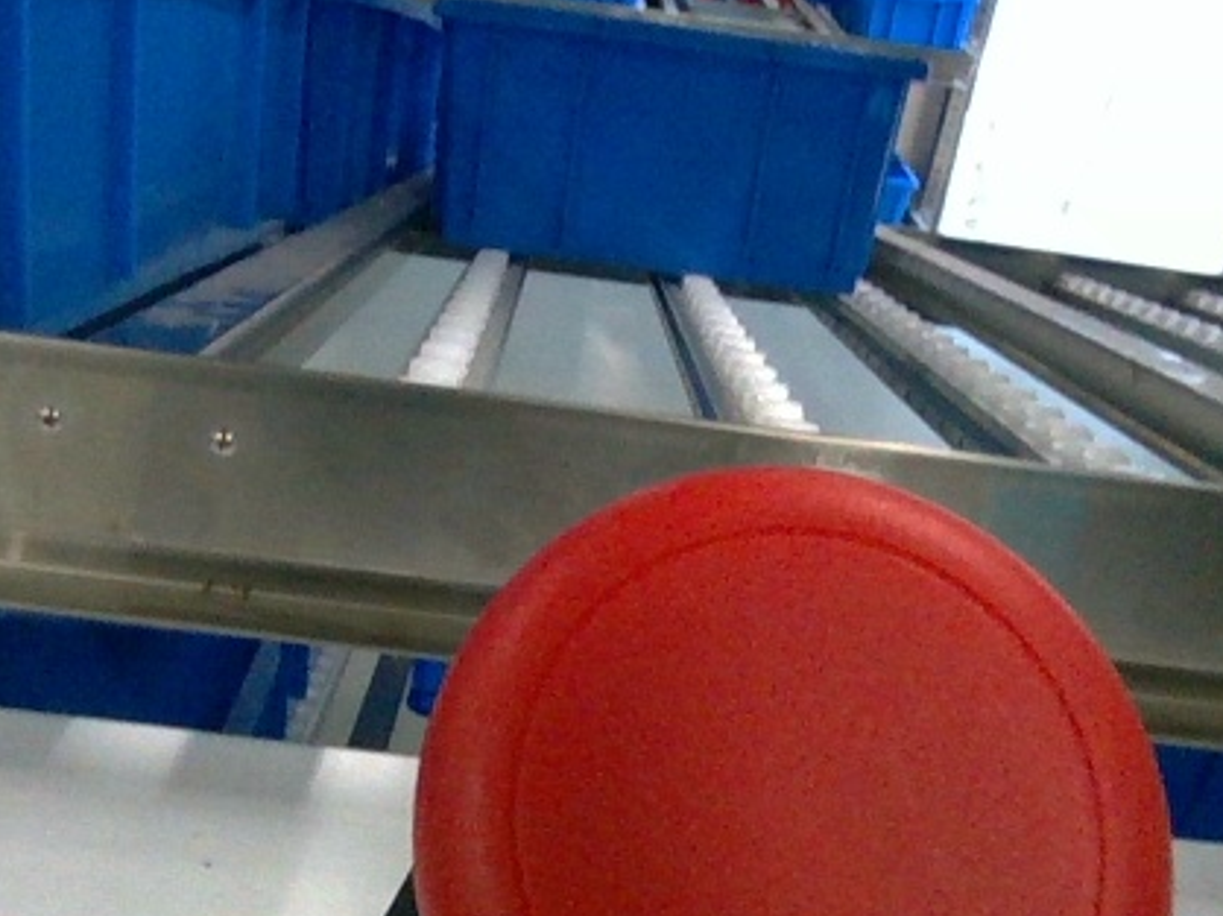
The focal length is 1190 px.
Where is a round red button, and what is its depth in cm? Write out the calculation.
Position in the image: (797, 826)
Opposite edges: (414, 829), (1168, 829)
Apparent span = 1168 - 414 = 754 px
True span ≈ 4.1 cm
Distance from the camera = focal length * true span / apparent span = 1190 * 4.1 / 754 = 6.5 cm
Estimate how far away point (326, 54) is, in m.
0.78
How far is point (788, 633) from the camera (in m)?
0.06
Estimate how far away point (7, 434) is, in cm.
38.3
